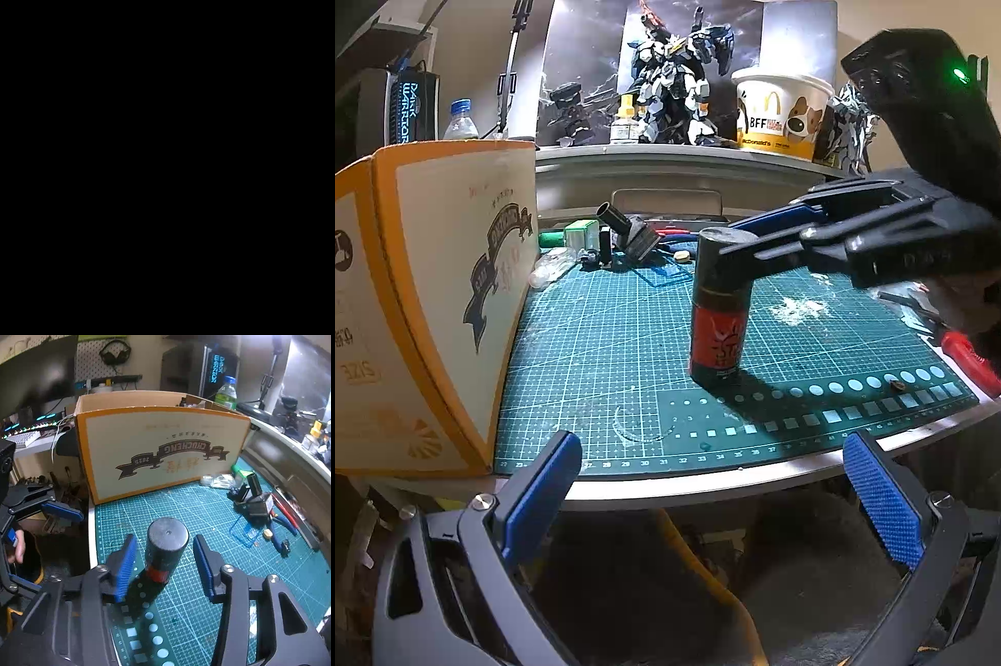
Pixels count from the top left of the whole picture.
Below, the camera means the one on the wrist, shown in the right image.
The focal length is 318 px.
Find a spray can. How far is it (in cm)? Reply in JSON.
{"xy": [716, 328], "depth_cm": 17.7}
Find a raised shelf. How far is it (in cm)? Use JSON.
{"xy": [662, 153], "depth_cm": 42.3}
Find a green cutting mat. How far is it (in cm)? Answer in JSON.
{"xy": [611, 359], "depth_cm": 21.9}
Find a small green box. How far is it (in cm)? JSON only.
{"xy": [580, 233], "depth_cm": 34.0}
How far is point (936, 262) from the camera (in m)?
0.090
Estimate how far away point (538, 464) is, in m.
0.083
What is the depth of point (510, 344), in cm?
20.9
